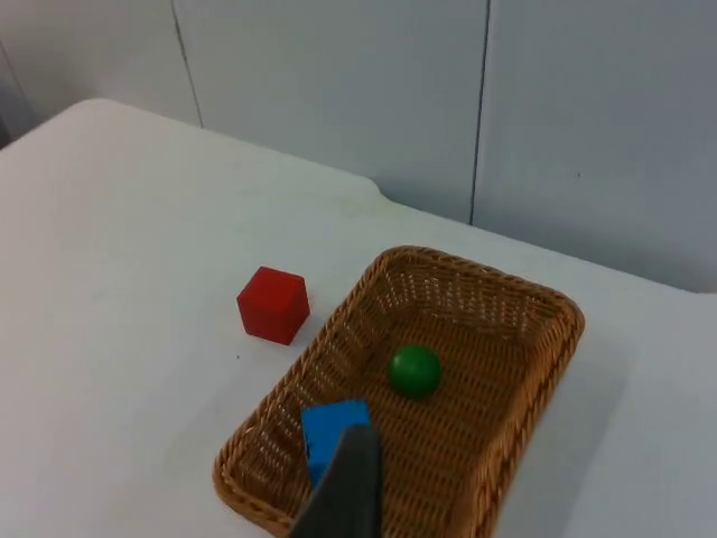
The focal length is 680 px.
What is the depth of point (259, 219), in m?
0.794
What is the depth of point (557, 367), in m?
0.535
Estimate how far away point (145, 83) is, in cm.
94.5
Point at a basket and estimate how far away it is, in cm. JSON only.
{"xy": [504, 333], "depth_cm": 61.9}
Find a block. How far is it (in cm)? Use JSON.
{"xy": [325, 423], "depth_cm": 49.8}
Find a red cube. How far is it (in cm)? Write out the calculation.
Pixel: (272, 302)
Edge pixels: (264, 337), (282, 271)
Size in pixels = sqrt((282 - 264)^2 + (337 - 271)^2) = 68 px
True size ≈ 6.5 cm
Distance from the camera = focal length * true size / size in pixels = 680 * 6.5 / 68 = 65.0 cm
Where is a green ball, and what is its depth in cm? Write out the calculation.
Pixel: (415, 369)
Edge pixels: (413, 345), (413, 397)
Size in pixels = 397 - 345 = 52 px
True size ≈ 4.3 cm
Distance from the camera = focal length * true size / size in pixels = 680 * 4.3 / 52 = 56.2 cm
